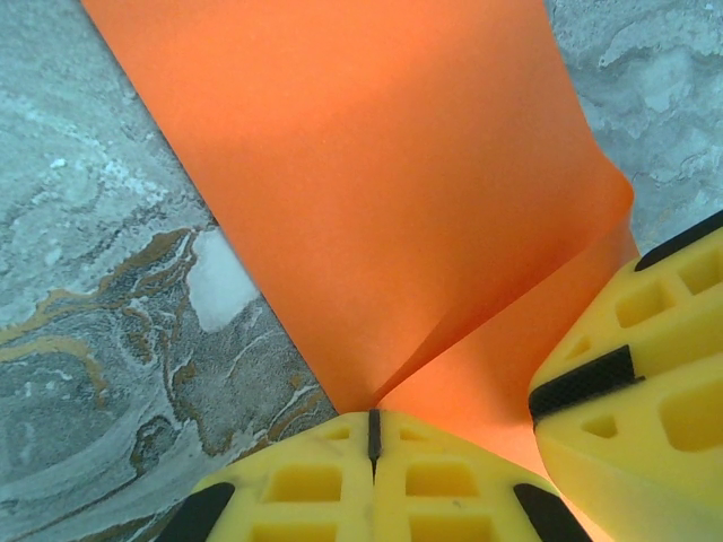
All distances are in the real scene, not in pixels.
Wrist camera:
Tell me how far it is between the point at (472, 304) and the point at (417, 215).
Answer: 2.5 cm.
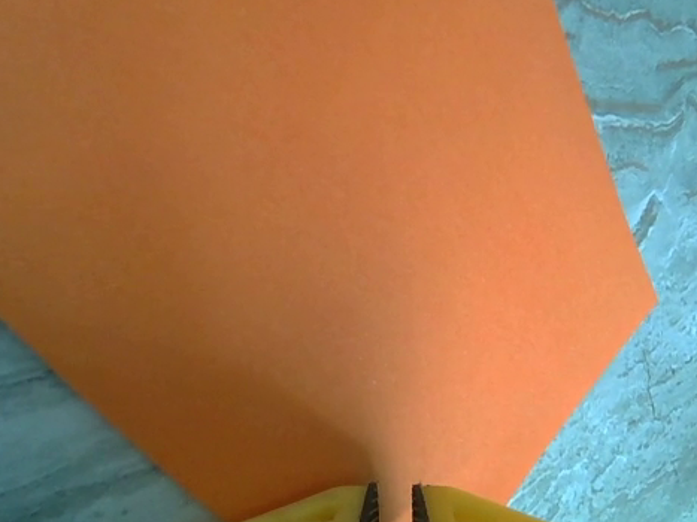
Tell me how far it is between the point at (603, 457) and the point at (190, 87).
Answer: 11.8 cm.
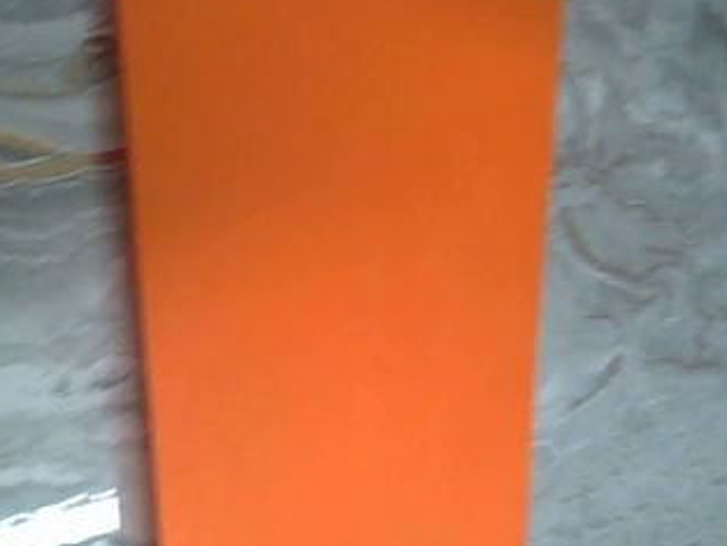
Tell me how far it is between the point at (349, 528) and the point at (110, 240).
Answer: 8.1 cm.
